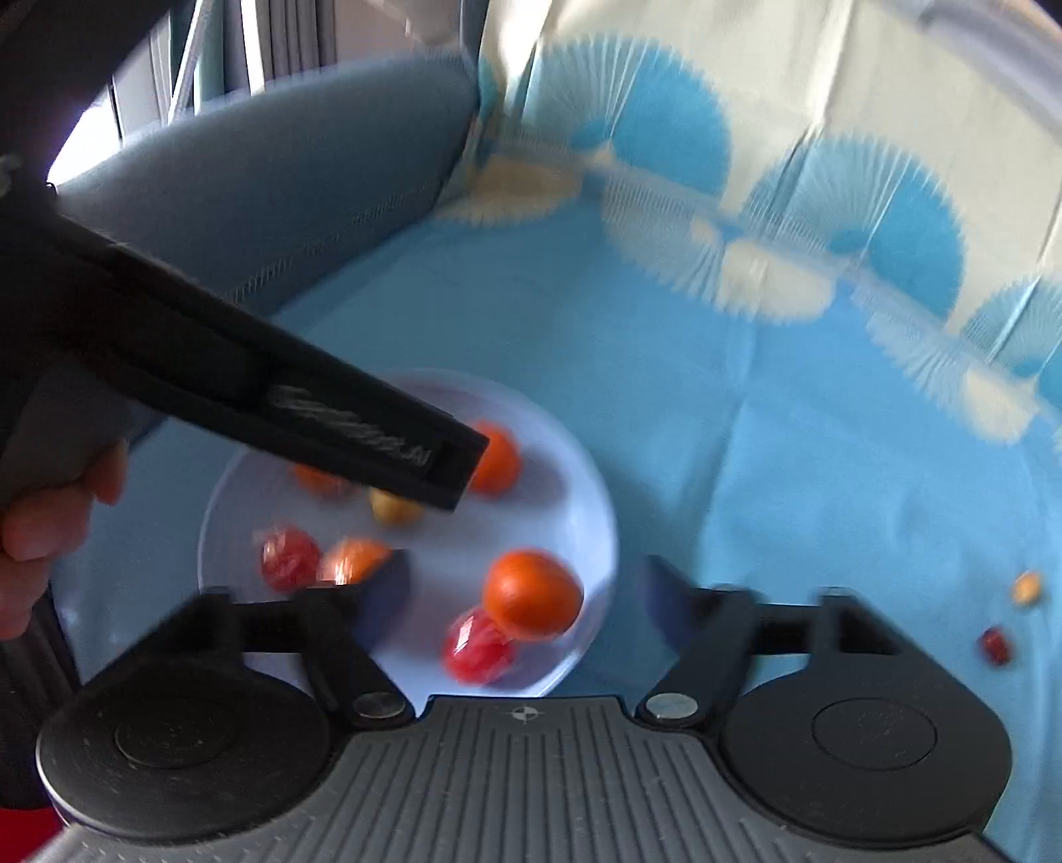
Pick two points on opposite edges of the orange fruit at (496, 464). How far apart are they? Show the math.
Actual size ≈ 3.6 cm
Opposite edges: (494, 495), (499, 424)
Apparent size = √((499 − 494)² + (495 − 424)²) = 71 px
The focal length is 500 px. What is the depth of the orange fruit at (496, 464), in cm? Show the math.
Depth = focal length × actual size / apparent size = 500 × 3.6 / 71 = 25.4 cm
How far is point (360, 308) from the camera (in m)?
0.341
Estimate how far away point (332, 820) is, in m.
0.036
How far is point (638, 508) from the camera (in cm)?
26.1
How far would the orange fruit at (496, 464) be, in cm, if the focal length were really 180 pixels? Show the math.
Depth = focal length × actual size / apparent size = 180 × 3.6 / 71 = 9.1 cm
